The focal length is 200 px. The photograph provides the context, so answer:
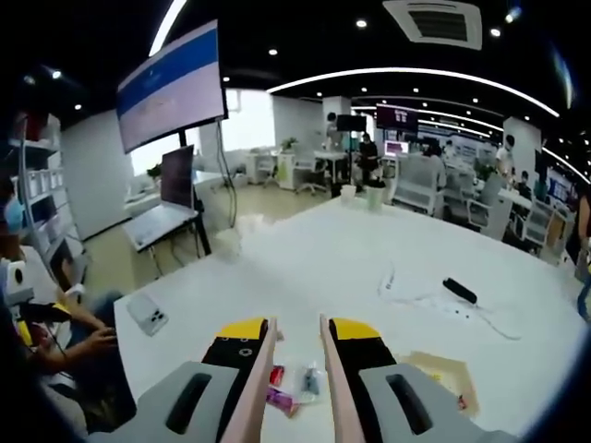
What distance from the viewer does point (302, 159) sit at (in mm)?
3620

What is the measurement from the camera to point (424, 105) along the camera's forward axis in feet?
12.955

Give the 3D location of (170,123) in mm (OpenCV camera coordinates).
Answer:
(-425, -349, 475)

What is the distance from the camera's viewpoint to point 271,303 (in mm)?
410

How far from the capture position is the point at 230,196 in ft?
12.870

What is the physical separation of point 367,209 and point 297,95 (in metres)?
5.944

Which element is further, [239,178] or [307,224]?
[239,178]

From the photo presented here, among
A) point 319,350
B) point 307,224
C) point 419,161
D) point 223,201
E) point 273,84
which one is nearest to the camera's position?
point 319,350

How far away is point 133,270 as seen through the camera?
5.483 feet

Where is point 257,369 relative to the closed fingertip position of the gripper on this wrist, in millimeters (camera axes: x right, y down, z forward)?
(-26, -6, -74)

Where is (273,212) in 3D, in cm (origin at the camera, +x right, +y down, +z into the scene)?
(-38.5, -24.3, 300.8)

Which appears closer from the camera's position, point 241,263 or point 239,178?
point 241,263

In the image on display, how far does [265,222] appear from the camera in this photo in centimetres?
270.5

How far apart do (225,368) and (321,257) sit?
1.706 ft

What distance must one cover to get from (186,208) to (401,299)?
722 mm

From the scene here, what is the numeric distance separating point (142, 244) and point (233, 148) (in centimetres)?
470.7

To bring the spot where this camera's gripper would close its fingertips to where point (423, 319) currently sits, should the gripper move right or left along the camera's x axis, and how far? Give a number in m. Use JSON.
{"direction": "right", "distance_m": 0.255}

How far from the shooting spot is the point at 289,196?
3741 millimetres

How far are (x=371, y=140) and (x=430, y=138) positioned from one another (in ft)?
6.816

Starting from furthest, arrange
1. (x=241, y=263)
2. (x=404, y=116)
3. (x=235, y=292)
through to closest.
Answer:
1. (x=404, y=116)
2. (x=241, y=263)
3. (x=235, y=292)

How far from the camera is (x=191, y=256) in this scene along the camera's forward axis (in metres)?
1.988

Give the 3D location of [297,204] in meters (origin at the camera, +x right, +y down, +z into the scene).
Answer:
(-0.015, -0.404, 3.283)

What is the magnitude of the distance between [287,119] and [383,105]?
154.14 inches

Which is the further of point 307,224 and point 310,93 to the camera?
point 310,93

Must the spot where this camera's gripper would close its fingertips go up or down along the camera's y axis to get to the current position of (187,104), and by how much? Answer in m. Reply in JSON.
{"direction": "up", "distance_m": 0.431}

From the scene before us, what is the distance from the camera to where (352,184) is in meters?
3.926

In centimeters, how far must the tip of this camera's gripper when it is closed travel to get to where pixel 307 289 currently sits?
33.3
